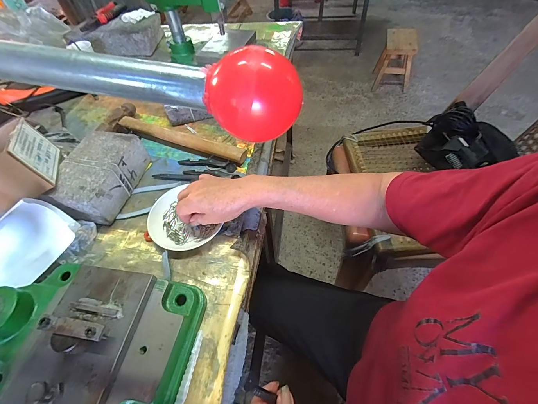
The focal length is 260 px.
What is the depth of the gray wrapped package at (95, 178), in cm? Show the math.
Edges: (130, 133), (78, 219)
Physical size ≈ 17.0 cm
Apparent size = √((130 − 78)² + (219 − 133)²) = 100 px
Depth = focal length × physical size ÷ apparent size = 260 × 17.0 ÷ 100 = 44.2 cm
